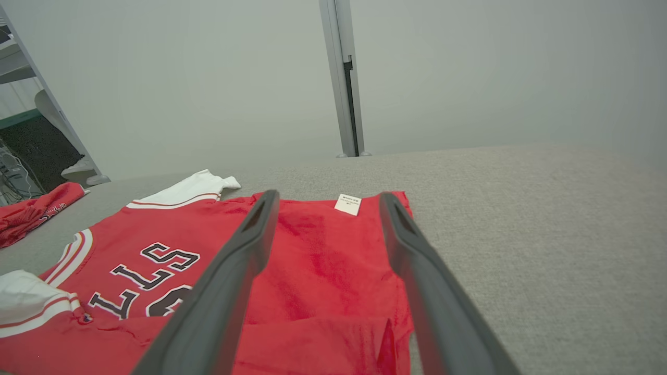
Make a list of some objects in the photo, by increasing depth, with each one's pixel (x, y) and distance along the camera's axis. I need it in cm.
red cloth: [338, 345]; 15.5 cm
red jersey: [328, 298]; 19.6 cm

